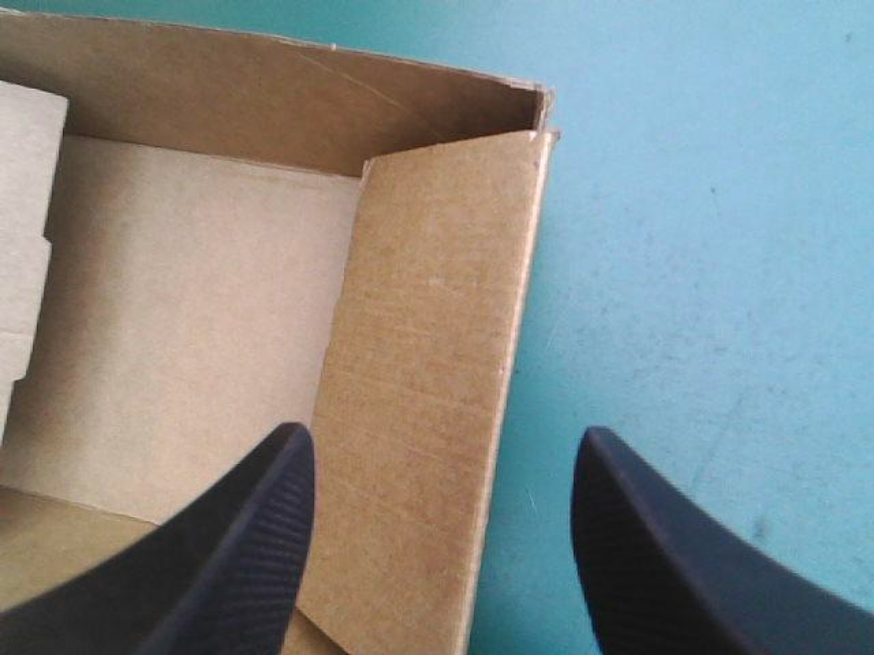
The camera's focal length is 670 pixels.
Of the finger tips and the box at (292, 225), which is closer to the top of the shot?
the box at (292, 225)
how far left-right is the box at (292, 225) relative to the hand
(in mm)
left: 70 millimeters
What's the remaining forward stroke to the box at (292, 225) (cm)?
21.2 centimeters
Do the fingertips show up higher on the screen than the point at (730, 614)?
yes
